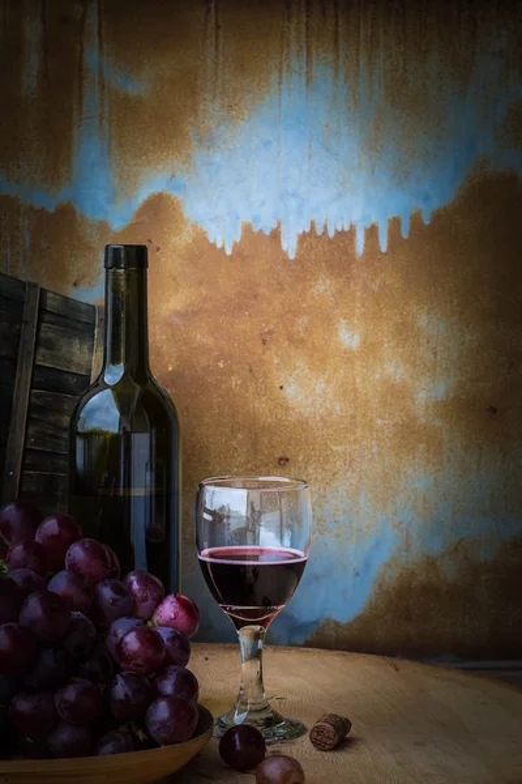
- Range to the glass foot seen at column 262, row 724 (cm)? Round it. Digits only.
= 88
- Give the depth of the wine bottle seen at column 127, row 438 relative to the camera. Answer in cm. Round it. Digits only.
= 105
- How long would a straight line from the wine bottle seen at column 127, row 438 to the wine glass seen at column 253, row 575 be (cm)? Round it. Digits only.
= 21
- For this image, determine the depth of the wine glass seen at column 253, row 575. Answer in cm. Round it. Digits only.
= 87
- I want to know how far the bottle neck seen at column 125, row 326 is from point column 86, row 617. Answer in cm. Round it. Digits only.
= 30
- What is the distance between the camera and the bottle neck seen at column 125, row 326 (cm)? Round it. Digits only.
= 103
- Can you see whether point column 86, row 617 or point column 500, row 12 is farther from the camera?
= point column 500, row 12
